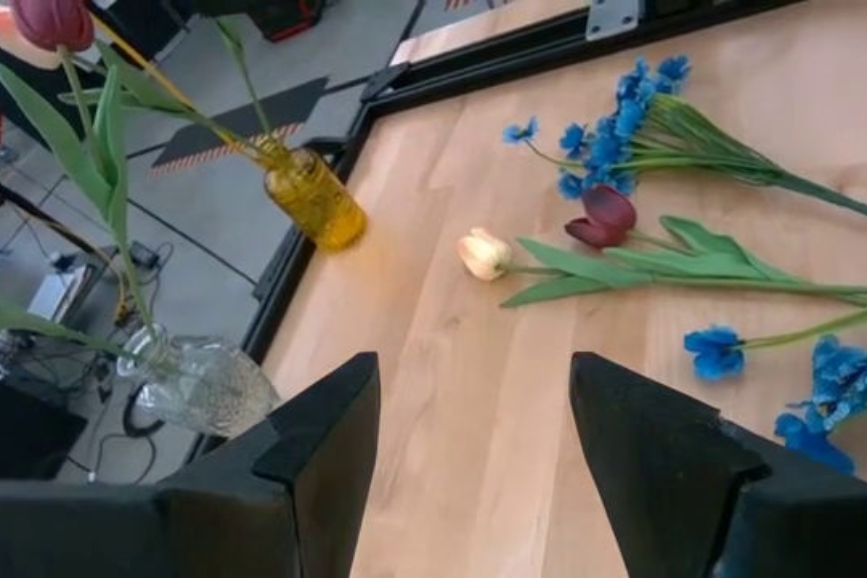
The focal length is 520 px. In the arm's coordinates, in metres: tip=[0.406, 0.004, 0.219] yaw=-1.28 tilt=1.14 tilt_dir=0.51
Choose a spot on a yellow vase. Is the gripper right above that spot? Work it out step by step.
Yellow vase: at (313, 196)
Spot straight below the gripper: below the image
Error right in the image ≈ -0.204 m
Error up in the image ≈ 0.352 m
Image right, in the arm's axes = (cos(yaw), sin(yaw)) = (cos(-1.28), sin(-1.28)) = (0.287, -0.958)
Image up, in the arm's axes = (-sin(yaw), cos(yaw)) = (0.958, 0.287)
Move = error right · image right + error up · image up = -0.204 · (0.287, -0.958) + 0.352 · (0.958, 0.287) = (0.279, 0.296) m
Target = tip + move = (0.406, 0.004) + (0.279, 0.296) = (0.685, 0.300) m
Distance to move = √(0.279² + 0.296²) = 0.407 m
Lined up (within 0.02 m)? 0.407 ≥ 0.02, so no
